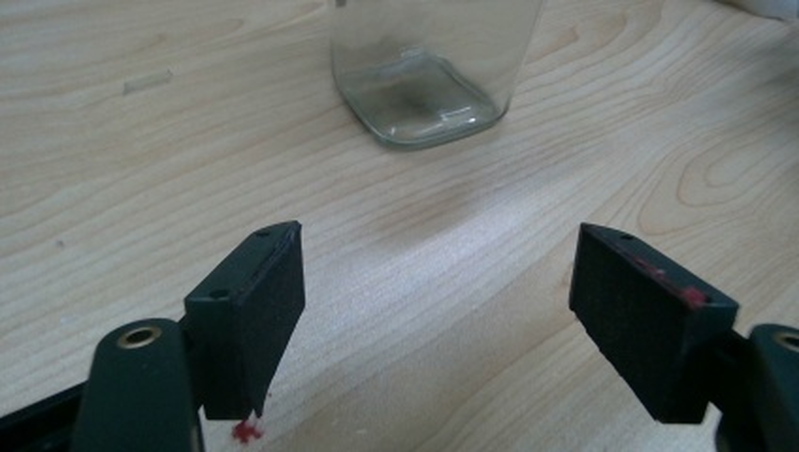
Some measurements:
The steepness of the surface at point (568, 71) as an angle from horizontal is 0 degrees.
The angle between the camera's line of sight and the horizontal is 53 degrees.
